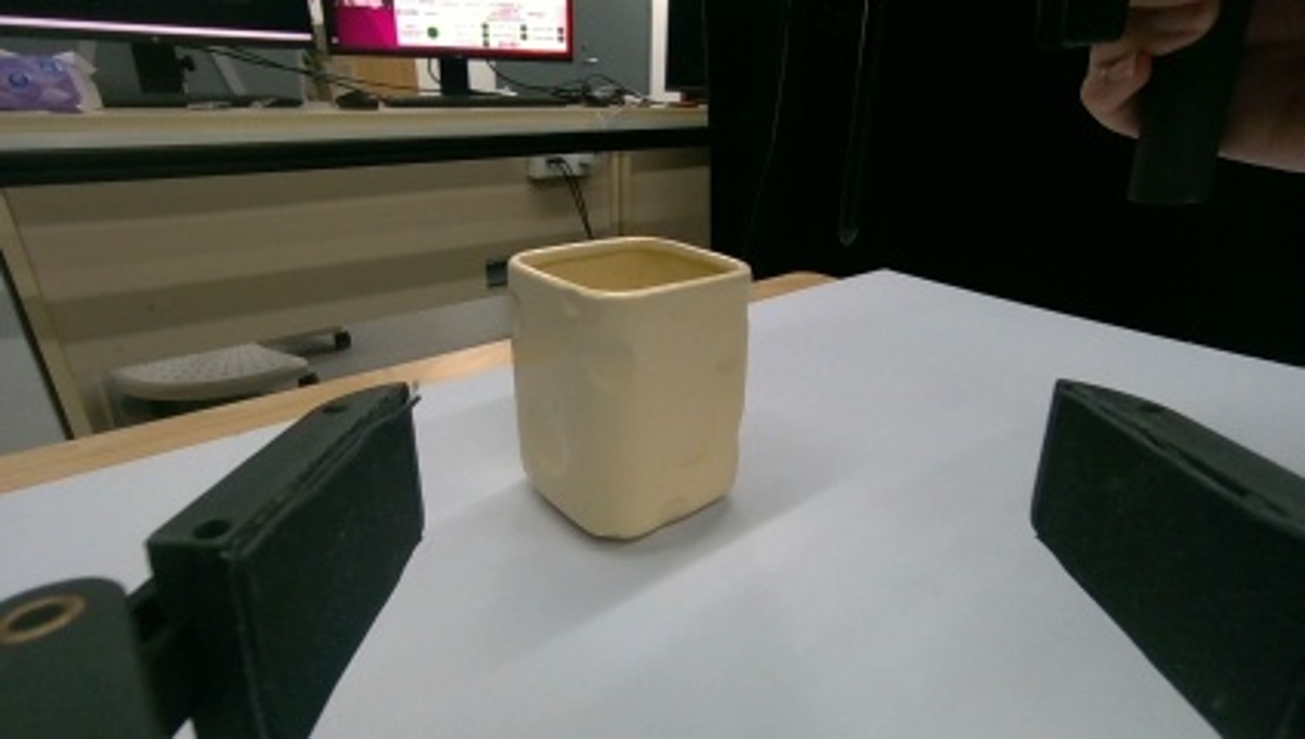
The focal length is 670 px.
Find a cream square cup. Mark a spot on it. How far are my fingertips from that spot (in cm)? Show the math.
Where the fingertips would meet: pixel (710, 414), depth ≈ 11.4 cm
Cream square cup: pixel (626, 303), depth ≈ 23.2 cm
Ahead = object depth - fingertip depth = 23.2 - 11.4 = 11.8 cm
Right of the fingertips ≈ -1.9 cm
Down from the fingertips ≈ -3.0 cm
Total distance = √(ahead² + right² + down²) = √(11.8² + (-1.9)² + (-3.0)²) = 12.3 cm
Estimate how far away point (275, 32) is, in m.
1.435
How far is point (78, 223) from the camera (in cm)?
107.1
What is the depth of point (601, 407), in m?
0.249
